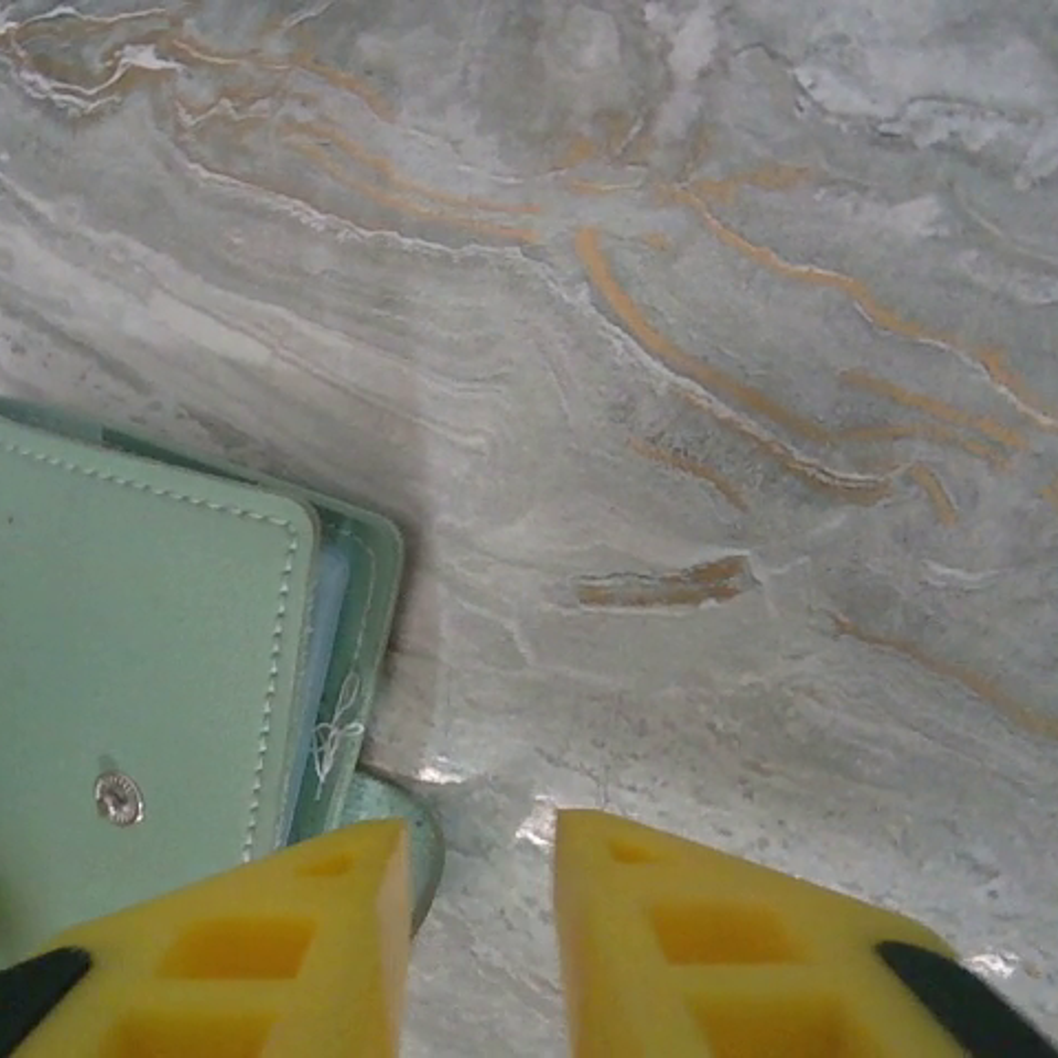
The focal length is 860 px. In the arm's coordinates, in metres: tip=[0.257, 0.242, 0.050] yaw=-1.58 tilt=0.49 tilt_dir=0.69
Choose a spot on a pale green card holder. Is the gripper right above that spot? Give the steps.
Pale green card holder: at (117, 640)
Going straight down, the gripper lands at: (560, 751)
Offset right in the picture ≈ -0.059 m
Offset up in the picture ≈ 0.018 m
Picture right, in the arm's axes = (cos(yaw), sin(yaw)) = (cos(-1.58), sin(-1.58)) = (-0.009, -1.000)
Picture up, in the arm's axes = (-sin(yaw), cos(yaw)) = (1.000, -0.009)
Move = offset right · picture right + offset up · picture up = -0.059 · (-0.009, -1.000) + 0.018 · (1.000, -0.009) = (0.019, 0.059) m
Target = tip + move = (0.257, 0.242) + (0.019, 0.059) = (0.276, 0.301) m
Length of the move = √(0.019² + 0.059²) = 0.062 m
Lined up (within 0.02 m)? 0.062 ≥ 0.02, so no
